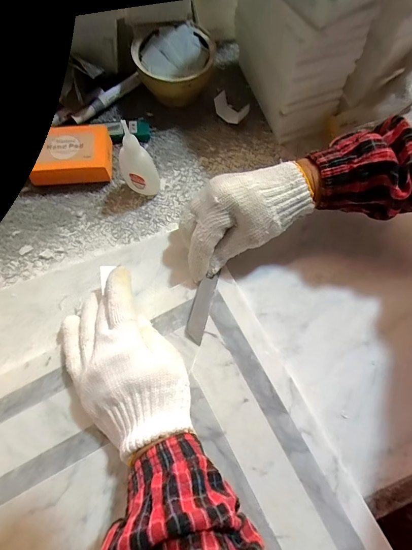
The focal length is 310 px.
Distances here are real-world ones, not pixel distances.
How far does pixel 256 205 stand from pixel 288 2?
0.21 m

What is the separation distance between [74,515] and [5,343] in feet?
0.55

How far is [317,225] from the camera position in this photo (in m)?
0.35

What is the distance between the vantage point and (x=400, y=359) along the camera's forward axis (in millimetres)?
311

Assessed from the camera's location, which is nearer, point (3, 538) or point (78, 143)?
point (3, 538)

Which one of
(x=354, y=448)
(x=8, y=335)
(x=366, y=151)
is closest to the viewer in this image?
(x=366, y=151)

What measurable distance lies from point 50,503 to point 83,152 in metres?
0.35

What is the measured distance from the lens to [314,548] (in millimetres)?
258

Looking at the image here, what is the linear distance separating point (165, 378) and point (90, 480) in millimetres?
117

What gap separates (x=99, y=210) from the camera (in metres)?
0.37

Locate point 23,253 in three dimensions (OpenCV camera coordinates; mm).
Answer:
(-206, -24, 354)

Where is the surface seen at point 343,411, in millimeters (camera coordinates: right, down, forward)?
(131, 129, 297)

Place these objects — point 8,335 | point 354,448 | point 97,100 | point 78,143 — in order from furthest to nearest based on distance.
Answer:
point 97,100, point 78,143, point 8,335, point 354,448

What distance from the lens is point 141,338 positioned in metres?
0.27

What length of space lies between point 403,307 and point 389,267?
46 mm

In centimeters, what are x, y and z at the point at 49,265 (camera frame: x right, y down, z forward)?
(-17.3, -1.1, 34.9)

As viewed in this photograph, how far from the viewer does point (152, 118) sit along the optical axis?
42.8 cm

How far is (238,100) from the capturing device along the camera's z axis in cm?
45.1

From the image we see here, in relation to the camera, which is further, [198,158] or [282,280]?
[198,158]

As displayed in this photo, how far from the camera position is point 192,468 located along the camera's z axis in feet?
0.70

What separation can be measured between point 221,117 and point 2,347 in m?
0.38

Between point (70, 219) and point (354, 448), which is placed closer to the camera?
point (354, 448)

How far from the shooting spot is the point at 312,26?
0.917 ft
